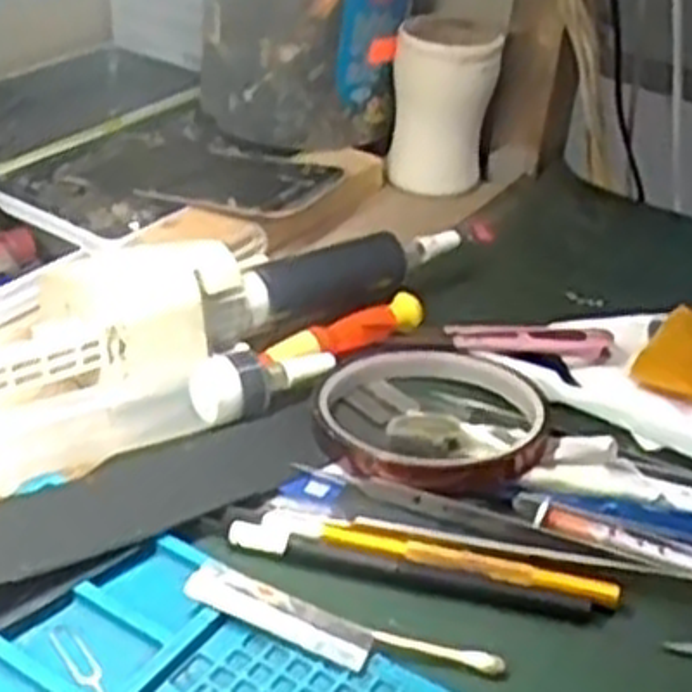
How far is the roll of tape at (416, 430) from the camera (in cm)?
44.0
